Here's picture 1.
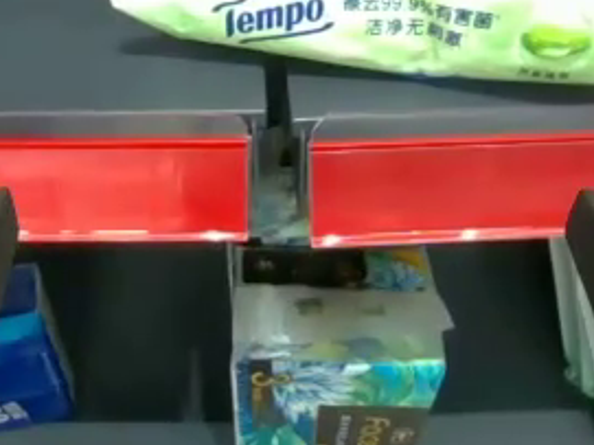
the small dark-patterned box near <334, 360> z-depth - 45.6 centimeters
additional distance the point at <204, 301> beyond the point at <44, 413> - 9.3 centimeters
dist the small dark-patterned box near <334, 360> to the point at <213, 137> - 23.5 centimeters
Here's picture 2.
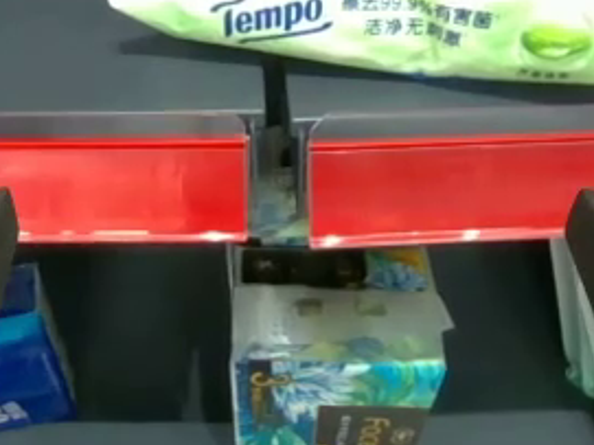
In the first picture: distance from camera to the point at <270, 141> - 27.0 centimeters
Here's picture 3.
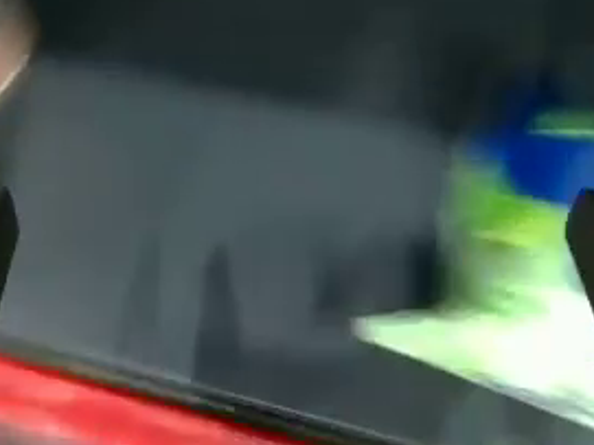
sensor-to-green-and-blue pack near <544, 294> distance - 22.9 centimeters
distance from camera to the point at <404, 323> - 24.7 centimeters
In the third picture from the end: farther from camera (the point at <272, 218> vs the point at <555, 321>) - the point at <555, 321>
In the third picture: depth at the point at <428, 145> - 31.2 centimeters
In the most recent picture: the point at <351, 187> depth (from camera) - 30.6 centimeters
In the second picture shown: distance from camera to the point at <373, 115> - 27.1 centimeters
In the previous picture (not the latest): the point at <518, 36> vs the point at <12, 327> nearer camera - the point at <518, 36>
